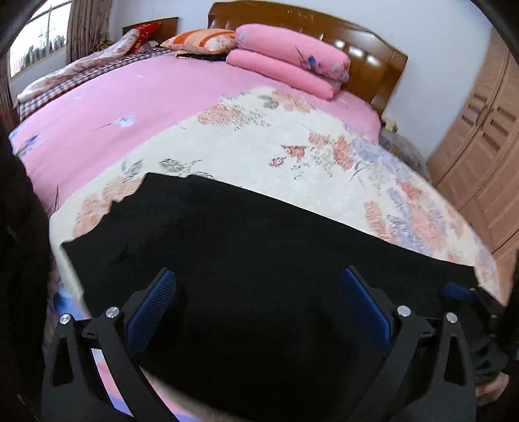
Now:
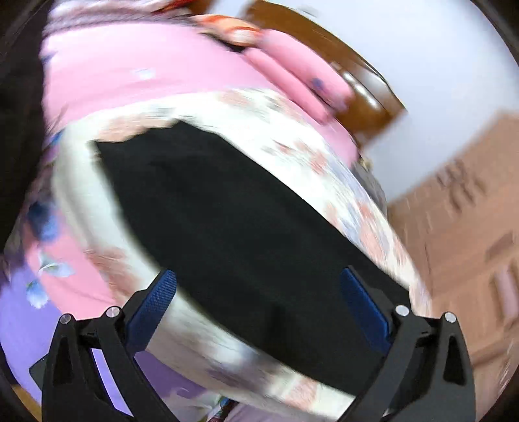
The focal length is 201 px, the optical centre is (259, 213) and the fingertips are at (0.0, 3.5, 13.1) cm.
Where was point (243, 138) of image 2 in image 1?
[239, 159]
